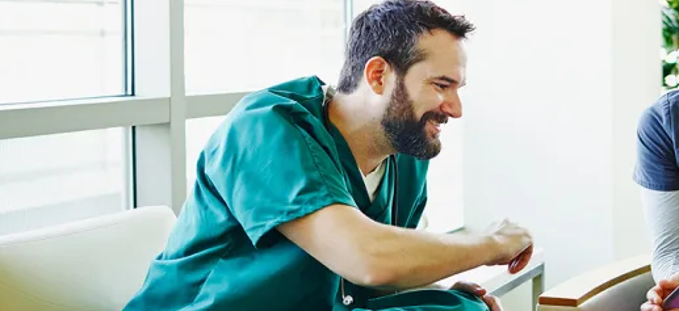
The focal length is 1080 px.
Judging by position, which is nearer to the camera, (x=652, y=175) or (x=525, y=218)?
(x=652, y=175)

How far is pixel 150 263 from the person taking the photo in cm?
214

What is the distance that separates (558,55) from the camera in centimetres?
341

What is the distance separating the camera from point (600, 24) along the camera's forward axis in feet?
10.9

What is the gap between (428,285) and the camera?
2072 mm

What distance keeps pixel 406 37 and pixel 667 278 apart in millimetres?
776

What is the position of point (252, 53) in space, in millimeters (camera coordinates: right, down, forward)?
(-240, -285, 3001)

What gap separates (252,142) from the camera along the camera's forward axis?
1766 millimetres

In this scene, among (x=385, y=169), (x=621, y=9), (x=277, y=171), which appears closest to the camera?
(x=277, y=171)

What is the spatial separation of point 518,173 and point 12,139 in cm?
181

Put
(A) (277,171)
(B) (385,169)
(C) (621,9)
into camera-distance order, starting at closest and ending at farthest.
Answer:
(A) (277,171) → (B) (385,169) → (C) (621,9)

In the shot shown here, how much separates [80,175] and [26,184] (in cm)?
15

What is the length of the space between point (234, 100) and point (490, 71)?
111 centimetres

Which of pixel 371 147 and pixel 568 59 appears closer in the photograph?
pixel 371 147

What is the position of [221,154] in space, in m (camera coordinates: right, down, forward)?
(-0.20, 0.00, 1.80)

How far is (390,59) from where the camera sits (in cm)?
190

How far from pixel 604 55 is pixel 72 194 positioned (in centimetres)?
171

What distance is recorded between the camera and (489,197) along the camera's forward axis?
11.9 feet

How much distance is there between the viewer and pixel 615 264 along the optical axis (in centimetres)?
243

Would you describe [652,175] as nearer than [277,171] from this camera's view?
No

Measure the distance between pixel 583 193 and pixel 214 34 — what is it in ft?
4.38

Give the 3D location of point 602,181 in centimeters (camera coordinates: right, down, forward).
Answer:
(83, 8, 338)

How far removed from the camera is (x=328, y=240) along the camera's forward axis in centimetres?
169
